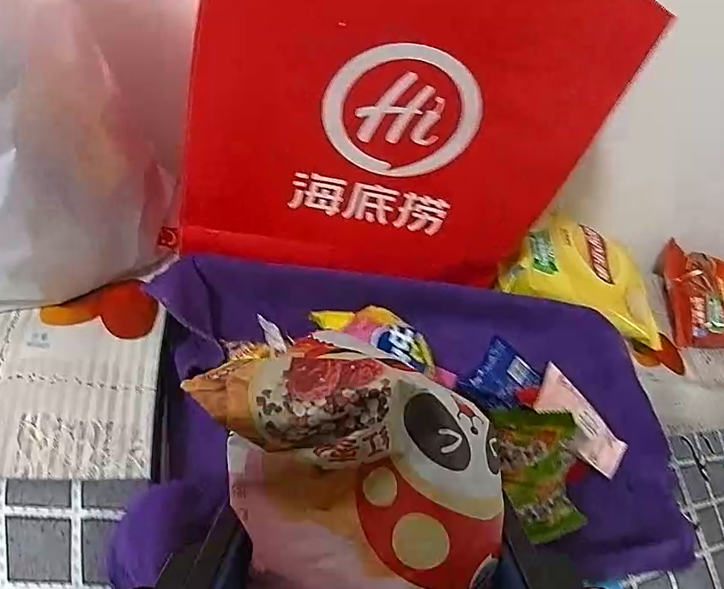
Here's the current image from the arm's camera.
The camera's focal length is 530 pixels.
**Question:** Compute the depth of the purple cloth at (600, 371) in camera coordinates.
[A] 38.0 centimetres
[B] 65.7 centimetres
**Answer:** A

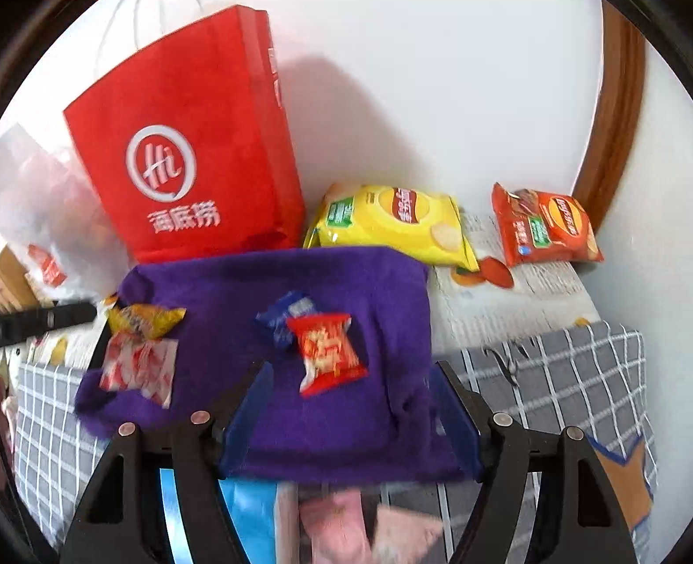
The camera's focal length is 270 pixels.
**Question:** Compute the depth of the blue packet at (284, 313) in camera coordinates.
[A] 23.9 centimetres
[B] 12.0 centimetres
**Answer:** A

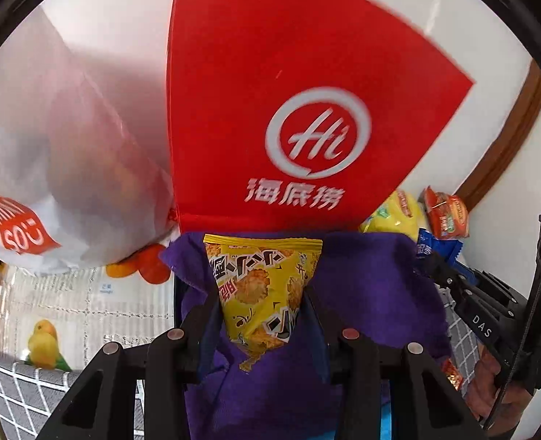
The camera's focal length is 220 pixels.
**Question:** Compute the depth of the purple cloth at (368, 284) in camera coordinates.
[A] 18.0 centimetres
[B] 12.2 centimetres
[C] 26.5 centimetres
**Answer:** C

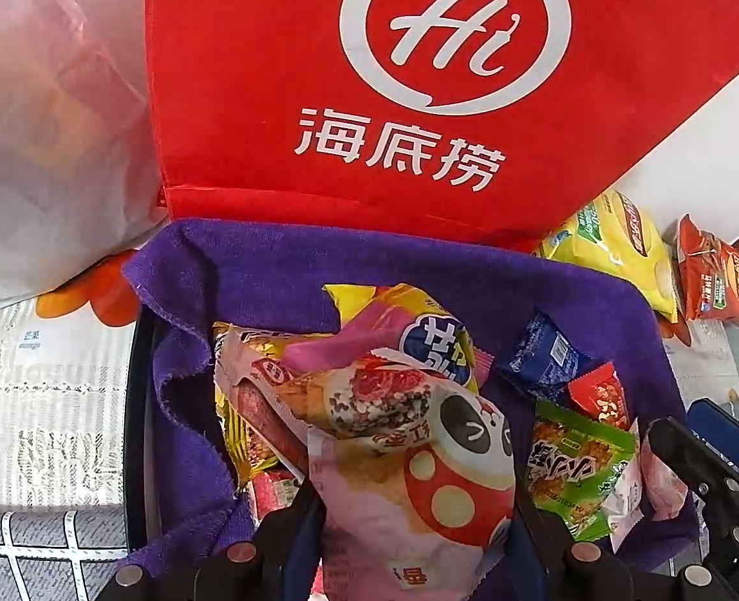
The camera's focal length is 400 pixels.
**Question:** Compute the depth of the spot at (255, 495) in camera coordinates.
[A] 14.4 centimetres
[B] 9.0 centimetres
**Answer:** A

